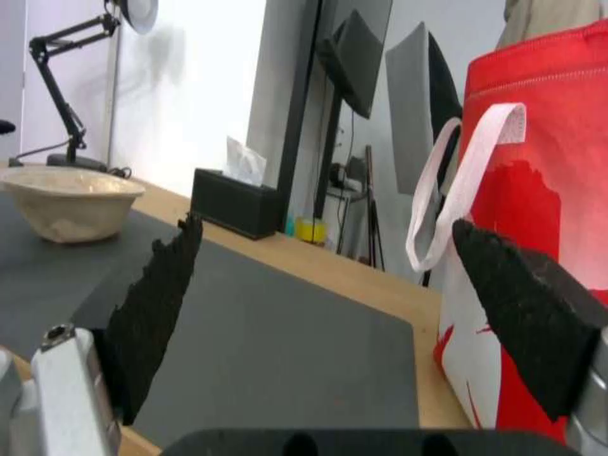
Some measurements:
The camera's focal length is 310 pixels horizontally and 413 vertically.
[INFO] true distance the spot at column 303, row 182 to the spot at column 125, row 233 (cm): 78
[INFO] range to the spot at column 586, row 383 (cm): 8
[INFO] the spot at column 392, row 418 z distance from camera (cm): 33
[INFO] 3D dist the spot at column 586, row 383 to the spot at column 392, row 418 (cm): 28
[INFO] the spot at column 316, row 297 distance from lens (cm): 55
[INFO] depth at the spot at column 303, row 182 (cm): 128
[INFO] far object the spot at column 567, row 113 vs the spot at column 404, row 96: spot at column 404, row 96
